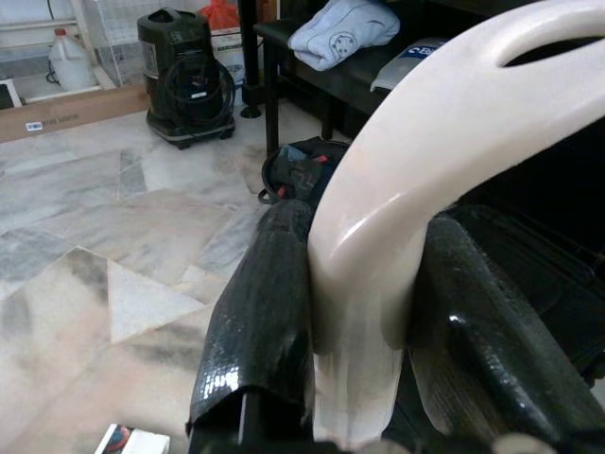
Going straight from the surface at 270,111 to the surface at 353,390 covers 47.4in.
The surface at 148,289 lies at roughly 36.6in from the camera.
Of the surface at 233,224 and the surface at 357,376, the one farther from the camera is the surface at 233,224.
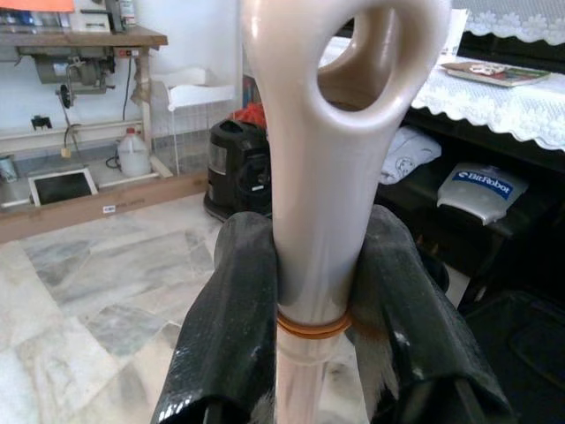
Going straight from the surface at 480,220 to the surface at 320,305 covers 37.0in.
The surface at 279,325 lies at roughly 3.8in from the camera.
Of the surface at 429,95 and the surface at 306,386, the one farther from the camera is the surface at 429,95.
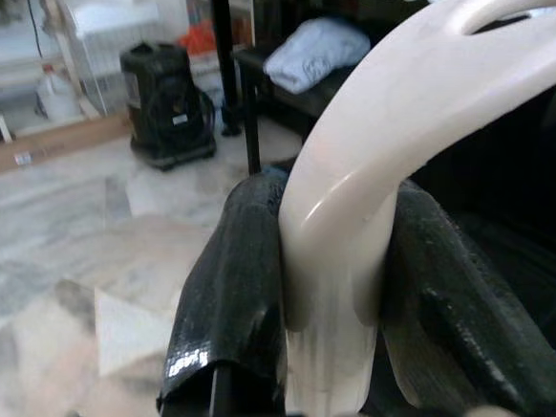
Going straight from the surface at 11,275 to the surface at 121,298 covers 13.1in.
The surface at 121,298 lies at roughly 38.4in from the camera.
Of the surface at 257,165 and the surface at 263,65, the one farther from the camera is the surface at 257,165.
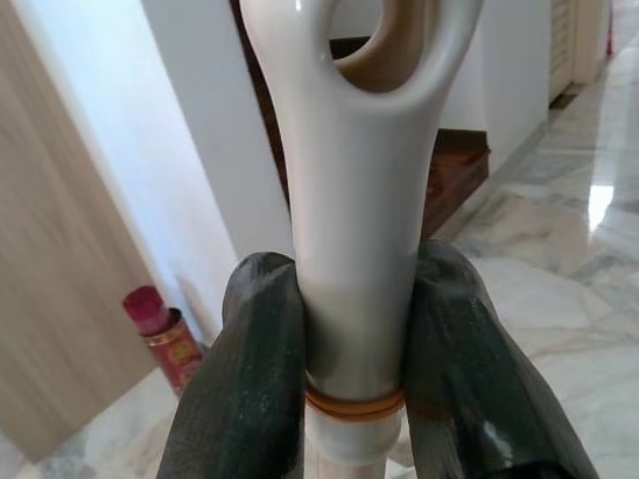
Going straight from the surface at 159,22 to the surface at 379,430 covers 29.7in.
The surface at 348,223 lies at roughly 2.8in from the camera.
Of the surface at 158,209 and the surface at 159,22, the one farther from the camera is the surface at 158,209.
